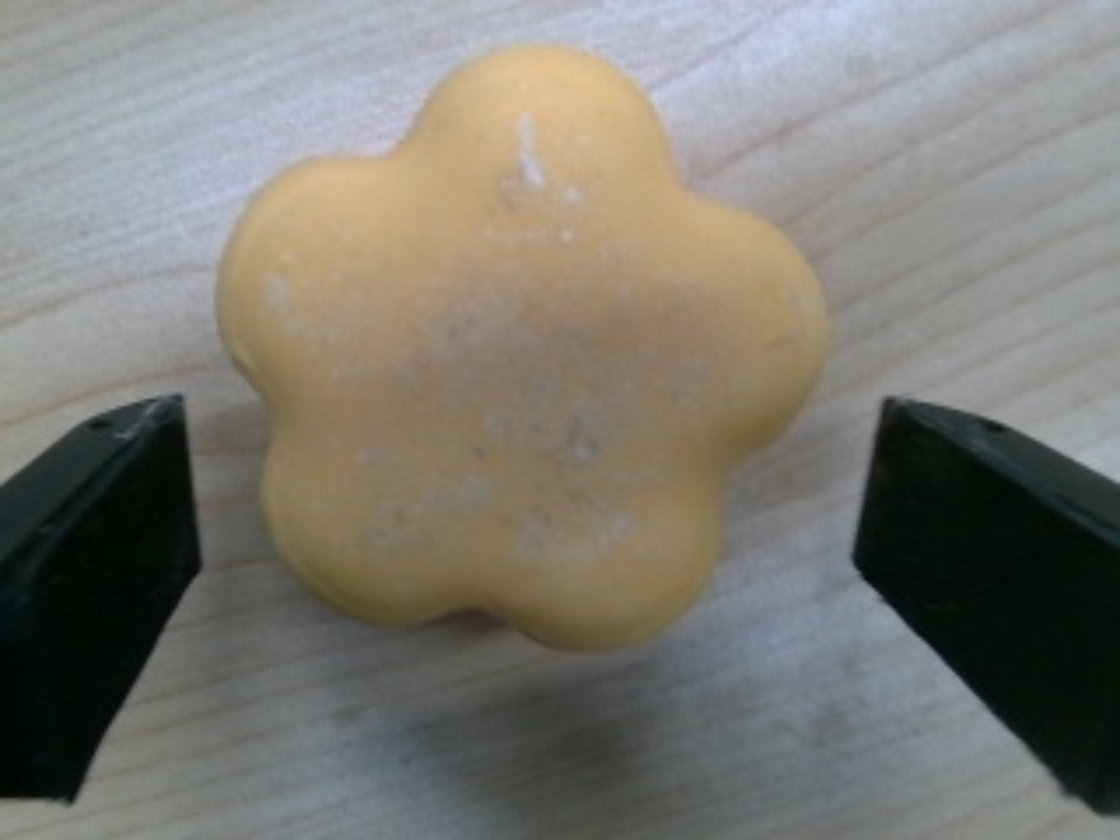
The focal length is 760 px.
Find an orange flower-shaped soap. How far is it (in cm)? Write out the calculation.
Pixel: (526, 330)
Opposite edges: (303, 166), (709, 572)
Span in pixels = √((709 − 303)² + (572 − 166)²) = 574 px
True span ≈ 5.9 cm
Depth = focal length × true span / span in pixels = 760 × 5.9 / 574 = 7.8 cm
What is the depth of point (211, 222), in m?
0.106
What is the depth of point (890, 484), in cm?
8.5
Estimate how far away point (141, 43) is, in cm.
10.3
